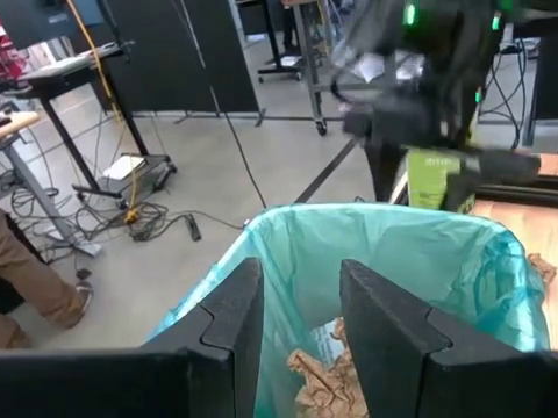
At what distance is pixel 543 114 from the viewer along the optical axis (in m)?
2.269

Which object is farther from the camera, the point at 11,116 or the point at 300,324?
the point at 11,116

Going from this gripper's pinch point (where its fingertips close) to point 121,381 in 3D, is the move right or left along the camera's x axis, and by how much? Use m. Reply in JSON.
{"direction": "left", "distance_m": 0.023}

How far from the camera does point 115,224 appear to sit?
2550 mm

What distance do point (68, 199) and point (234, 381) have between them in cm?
323.2

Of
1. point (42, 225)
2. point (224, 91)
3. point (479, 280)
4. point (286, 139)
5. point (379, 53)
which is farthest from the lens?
point (224, 91)

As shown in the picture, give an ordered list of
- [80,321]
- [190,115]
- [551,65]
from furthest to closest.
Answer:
[190,115], [551,65], [80,321]

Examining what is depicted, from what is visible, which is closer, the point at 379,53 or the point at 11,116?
the point at 379,53

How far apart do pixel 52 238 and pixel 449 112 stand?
262.1 cm

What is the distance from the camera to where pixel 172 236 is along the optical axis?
2.300 metres

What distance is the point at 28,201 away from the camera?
7.878 ft

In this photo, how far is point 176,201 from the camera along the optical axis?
267.2 cm

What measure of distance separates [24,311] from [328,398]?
2.257 metres

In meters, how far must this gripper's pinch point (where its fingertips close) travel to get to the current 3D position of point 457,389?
0.060

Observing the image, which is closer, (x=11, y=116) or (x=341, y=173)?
(x=11, y=116)

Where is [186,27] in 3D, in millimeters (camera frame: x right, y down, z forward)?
(-829, -1627, 3355)

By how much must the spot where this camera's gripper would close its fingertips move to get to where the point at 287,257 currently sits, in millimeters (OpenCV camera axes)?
(-2, 19, 199)

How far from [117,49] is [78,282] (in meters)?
1.527

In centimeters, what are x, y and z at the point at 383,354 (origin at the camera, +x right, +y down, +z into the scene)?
(2.1, 2.9, 7.6)

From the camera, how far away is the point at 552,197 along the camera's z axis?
0.640 metres

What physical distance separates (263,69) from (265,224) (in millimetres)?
4415

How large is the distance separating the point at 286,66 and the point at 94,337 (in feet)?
11.354

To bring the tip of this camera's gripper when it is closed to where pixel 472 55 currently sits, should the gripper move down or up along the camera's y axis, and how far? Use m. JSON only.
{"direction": "up", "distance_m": 0.149}

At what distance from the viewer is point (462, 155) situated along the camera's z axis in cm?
34.2

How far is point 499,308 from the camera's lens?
0.678 feet

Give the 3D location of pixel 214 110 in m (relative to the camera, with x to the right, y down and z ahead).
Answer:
(-0.658, -0.997, 3.824)

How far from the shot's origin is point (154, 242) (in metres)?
2.298
